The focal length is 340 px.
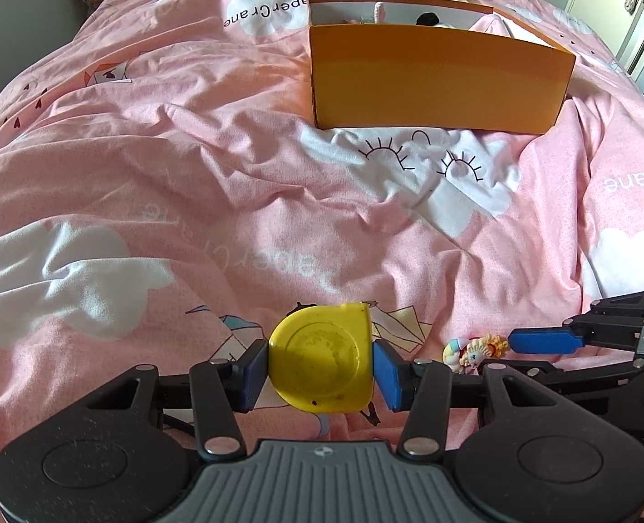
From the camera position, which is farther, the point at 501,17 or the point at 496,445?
the point at 501,17

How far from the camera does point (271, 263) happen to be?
0.256 meters

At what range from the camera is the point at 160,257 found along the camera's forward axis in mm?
218

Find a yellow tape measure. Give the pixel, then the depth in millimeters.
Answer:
(323, 356), 147 millimeters

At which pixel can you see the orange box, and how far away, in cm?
[439, 86], 30.3 cm

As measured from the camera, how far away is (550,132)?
1.024 ft

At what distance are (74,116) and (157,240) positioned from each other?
9.61 inches

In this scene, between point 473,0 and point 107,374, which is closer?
point 107,374

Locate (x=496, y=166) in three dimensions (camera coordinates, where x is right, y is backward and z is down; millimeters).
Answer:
(200, -340, -110)

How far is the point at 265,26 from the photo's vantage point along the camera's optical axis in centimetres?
46.6

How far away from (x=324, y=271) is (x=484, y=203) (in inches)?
7.90

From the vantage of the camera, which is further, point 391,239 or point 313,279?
point 391,239

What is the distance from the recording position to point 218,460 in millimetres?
54

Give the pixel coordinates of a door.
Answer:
(639, 4)

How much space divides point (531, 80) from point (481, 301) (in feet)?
0.847

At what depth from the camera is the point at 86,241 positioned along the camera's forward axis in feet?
0.595

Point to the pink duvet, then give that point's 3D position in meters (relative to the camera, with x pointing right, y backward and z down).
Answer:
(185, 168), at (-0.116, -0.263, -0.079)

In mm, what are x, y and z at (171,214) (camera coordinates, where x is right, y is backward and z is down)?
(-119, -248, -38)

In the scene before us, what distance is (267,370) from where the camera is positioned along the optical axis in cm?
14.3

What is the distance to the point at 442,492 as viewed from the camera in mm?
45

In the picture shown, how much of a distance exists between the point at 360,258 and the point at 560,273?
0.200 meters
